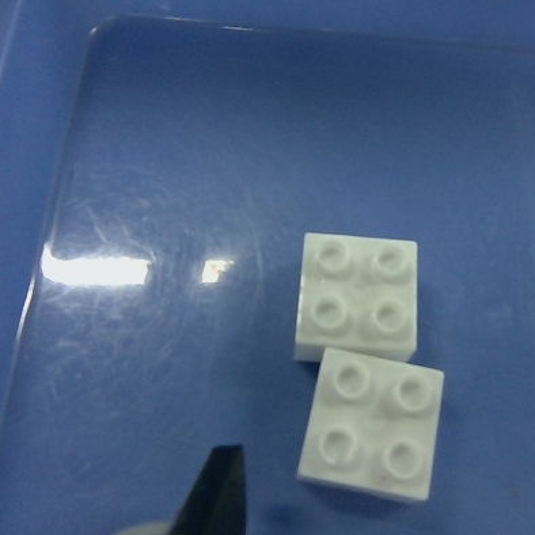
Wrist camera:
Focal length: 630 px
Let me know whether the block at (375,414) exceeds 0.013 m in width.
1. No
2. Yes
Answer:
2. Yes
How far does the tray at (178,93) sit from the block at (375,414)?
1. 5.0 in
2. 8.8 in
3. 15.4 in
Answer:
1. 5.0 in
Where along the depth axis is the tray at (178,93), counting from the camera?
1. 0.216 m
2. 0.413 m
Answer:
1. 0.216 m
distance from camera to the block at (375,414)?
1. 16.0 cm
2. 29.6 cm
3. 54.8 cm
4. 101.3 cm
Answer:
1. 16.0 cm
